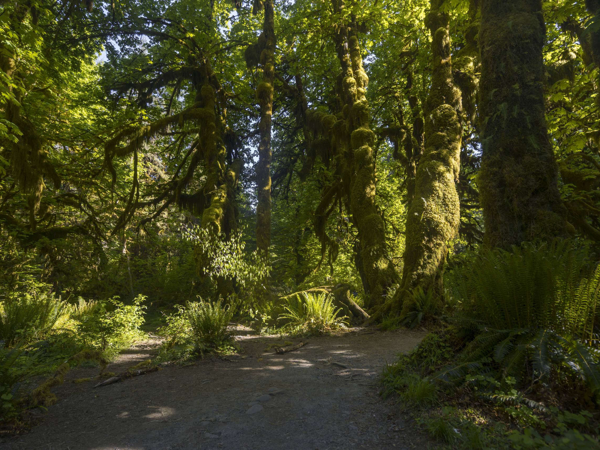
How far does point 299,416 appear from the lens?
9.48 feet

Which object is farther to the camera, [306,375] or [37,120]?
[37,120]

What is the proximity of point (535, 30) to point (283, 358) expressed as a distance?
238 inches

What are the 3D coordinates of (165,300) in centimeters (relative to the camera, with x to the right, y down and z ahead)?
(-608, 341, 1424)

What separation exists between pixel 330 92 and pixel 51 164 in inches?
392

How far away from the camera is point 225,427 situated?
275cm

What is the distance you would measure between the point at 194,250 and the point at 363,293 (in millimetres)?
5979

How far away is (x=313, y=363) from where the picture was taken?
15.4 ft

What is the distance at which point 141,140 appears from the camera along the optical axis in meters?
9.58

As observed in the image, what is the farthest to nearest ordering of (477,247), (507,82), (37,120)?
(37,120) > (477,247) > (507,82)

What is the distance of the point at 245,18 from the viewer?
13.9 metres

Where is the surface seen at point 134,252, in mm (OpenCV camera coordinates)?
(-10325, 1714, 19662)

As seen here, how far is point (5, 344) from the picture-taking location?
18.2ft

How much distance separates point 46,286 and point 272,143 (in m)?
12.8

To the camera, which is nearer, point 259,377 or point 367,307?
point 259,377

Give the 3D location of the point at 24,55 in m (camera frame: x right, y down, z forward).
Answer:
(-6.57, -4.05, 7.57)

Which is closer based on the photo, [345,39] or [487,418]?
[487,418]

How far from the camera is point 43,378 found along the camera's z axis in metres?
4.47

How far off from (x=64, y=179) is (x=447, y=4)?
11.8 meters

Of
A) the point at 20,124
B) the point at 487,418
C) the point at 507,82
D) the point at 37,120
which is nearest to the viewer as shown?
the point at 487,418

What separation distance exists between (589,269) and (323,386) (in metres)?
2.88

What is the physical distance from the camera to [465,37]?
26.7 ft

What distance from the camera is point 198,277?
34.8ft
